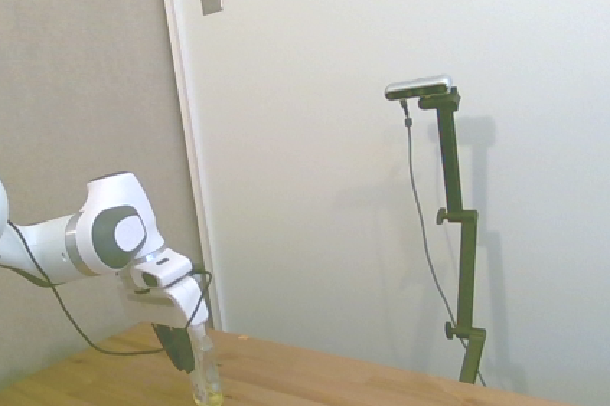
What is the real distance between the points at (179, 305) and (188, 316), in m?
0.020
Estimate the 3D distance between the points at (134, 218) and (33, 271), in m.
0.161
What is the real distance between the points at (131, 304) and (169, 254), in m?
0.140
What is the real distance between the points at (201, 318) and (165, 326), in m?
0.117
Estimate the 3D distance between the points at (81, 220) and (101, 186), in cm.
7.5
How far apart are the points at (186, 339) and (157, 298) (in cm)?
8.5
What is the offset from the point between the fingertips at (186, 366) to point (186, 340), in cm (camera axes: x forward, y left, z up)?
-3.9, -0.3, 5.0
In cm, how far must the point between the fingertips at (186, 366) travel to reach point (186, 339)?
6.5
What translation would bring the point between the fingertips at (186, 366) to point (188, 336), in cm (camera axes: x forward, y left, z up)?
-3.8, -0.6, 5.7
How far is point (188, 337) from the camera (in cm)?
92.9
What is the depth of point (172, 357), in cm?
96.5
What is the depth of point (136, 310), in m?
0.967
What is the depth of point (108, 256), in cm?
77.1
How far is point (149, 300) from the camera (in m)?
0.923
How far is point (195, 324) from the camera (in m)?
0.856
